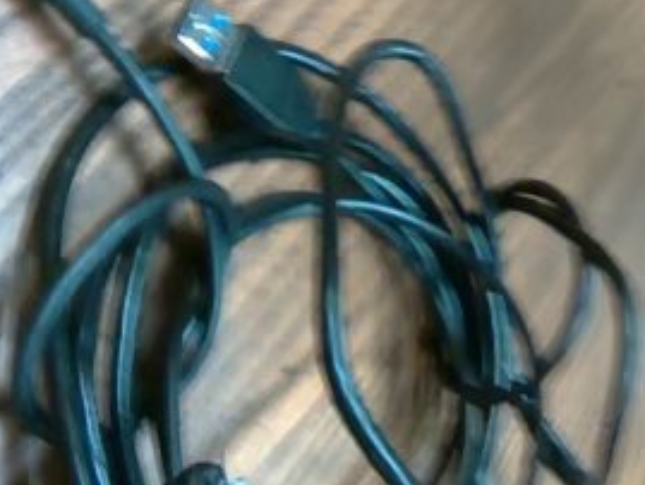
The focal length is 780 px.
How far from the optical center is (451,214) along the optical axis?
0.240 meters

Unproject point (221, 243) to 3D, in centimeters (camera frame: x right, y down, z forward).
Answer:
(-2.1, 0.0, 17.3)

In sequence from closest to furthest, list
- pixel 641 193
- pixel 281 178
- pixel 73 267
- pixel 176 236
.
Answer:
1. pixel 73 267
2. pixel 176 236
3. pixel 281 178
4. pixel 641 193

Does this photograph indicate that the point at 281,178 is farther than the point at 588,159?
No

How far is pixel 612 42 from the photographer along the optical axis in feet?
1.088

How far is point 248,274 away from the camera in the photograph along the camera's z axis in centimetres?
18.9

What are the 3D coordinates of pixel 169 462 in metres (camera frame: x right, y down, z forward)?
(-0.030, 0.044, 0.164)

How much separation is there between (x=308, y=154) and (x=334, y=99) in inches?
0.65

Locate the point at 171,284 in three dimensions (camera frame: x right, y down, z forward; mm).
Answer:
(-32, 9, 175)

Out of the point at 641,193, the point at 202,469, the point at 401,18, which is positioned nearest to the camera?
the point at 202,469

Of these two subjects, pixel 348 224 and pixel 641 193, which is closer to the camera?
pixel 348 224

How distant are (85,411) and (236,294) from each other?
46 mm

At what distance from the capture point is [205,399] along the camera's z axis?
0.587ft

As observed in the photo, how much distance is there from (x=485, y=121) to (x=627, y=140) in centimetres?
11.0

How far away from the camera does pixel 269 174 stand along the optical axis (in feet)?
0.644

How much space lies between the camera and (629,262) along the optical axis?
1.068 feet

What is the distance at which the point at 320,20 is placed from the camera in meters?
0.212

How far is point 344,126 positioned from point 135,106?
0.168ft

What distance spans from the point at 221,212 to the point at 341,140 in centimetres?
4.5

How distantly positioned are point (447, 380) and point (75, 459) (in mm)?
115

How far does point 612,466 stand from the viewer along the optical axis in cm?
30.1

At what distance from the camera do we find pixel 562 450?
0.843 feet

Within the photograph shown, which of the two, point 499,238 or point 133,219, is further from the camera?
point 499,238
